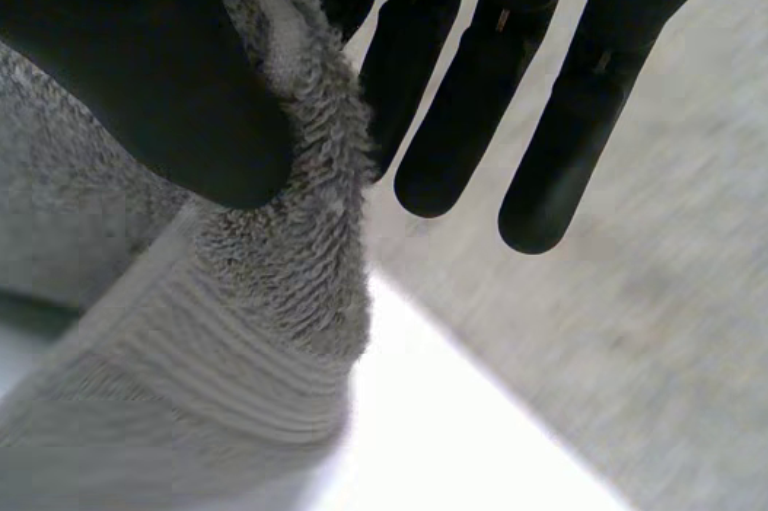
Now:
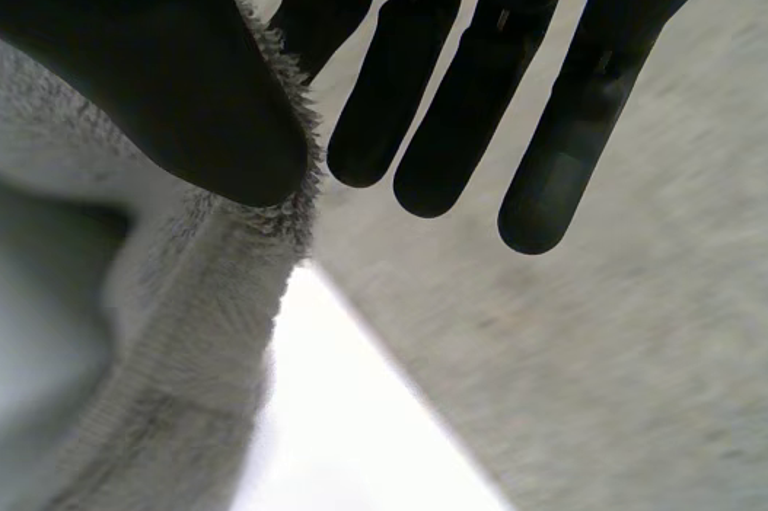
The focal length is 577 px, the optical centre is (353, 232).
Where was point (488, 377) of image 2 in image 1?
[633, 404]
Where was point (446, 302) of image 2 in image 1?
[568, 322]
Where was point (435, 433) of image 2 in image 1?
[583, 478]
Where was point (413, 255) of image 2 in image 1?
[521, 275]
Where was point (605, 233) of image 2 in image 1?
[749, 216]
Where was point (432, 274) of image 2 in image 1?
[546, 293]
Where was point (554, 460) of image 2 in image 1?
[732, 494]
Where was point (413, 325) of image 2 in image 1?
[532, 355]
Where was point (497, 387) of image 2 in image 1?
[646, 414]
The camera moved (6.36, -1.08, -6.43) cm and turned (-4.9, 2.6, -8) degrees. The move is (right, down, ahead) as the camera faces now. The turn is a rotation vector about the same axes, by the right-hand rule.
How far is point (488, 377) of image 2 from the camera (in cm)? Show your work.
In image 1: (633, 404)
Lens distortion: small
With the camera's turn undone = (633, 404) rotated by (4.9, -2.6, 8) degrees = (573, 382)
Parallax in x = 573 - 488 = 85 px
Pixels from centre = 573 - 353 = 220 px
Depth = (focal length * move right - pixels from centre * move ahead) / parallax = (577 * 6.36 - 220 * (-6.43)) / 85 = (3669.72 - (-1414.6)) / 85 = 5084.32 / 85 = 59.8 cm
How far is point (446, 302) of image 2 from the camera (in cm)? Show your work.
In image 1: (568, 322)
Lens distortion: small
With the camera's turn undone = (568, 322) rotated by (4.9, -2.6, 8) degrees = (526, 298)
Parallax in x = 526 - 446 = 80 px
Pixels from centre = 526 - 353 = 173 px
Depth = (focal length * move right - pixels from centre * move ahead) / parallax = (577 * 6.36 - 173 * (-6.43)) / 80 = (3669.72 - (-1112.39)) / 80 = 4782.11 / 80 = 59.8 cm
